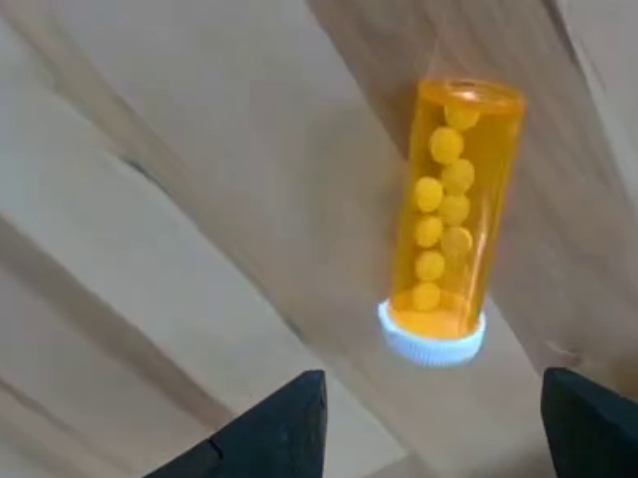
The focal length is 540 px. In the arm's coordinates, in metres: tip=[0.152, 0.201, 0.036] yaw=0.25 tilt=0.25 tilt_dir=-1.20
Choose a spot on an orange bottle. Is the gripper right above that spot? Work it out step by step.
Orange bottle: pixel (443, 222)
Spot straight below the gripper: (430, 293)
Offset right in the picture ≈ 0.003 m
Offset up in the picture ≈ 0.018 m
Picture right, in the arm's axes = (cos(yaw), sin(yaw)) = (cos(0.25), sin(0.25)) = (0.969, 0.247)
Picture up, in the arm's axes = (-sin(yaw), cos(yaw)) = (-0.247, 0.969)
Move = offset right × picture right + offset up × picture up = 0.003 × (0.969, 0.247) + 0.018 × (-0.247, 0.969) = (-0.002, 0.018) m
Target = tip + move = (0.152, 0.201) + (-0.002, 0.018) = (0.150, 0.219) m
Length of the move = √((-0.002)² + 0.018²) = 0.018 m
Lined up (within 0.02 m)? 0.018 < 0.02, so yes
